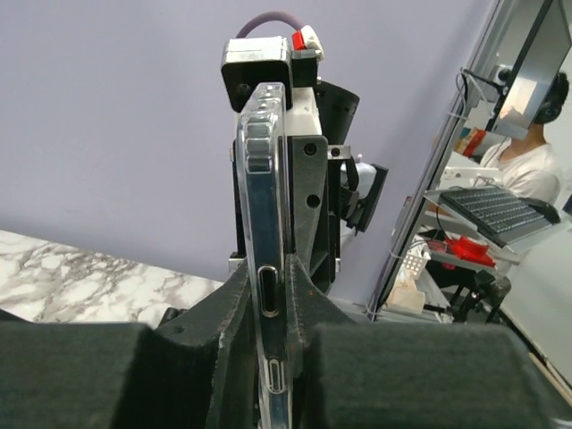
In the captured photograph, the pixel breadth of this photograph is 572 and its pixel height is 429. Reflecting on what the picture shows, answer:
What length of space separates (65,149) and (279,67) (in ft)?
2.467

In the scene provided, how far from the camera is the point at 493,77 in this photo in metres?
0.618

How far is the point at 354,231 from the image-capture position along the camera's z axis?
609mm

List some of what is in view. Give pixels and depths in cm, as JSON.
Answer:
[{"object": "phone", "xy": [266, 223], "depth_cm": 9.7}]

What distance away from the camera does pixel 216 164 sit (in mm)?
780

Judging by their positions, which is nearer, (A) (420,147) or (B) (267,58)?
(B) (267,58)

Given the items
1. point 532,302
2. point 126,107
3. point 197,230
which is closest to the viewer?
point 126,107

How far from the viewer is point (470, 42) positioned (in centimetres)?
66.4

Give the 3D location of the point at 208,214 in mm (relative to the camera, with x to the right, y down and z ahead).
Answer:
(-190, -11, 829)

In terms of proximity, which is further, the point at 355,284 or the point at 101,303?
the point at 355,284

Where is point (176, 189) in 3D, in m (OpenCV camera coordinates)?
(-0.259, -0.069, 0.805)

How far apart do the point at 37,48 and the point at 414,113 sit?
769 mm

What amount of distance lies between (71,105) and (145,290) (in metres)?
0.424

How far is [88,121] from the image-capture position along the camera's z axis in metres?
0.747

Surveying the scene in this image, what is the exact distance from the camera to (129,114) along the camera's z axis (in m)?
0.740

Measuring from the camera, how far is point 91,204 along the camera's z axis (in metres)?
0.822

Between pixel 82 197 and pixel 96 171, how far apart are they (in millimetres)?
79

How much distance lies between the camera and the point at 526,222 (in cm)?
72.9
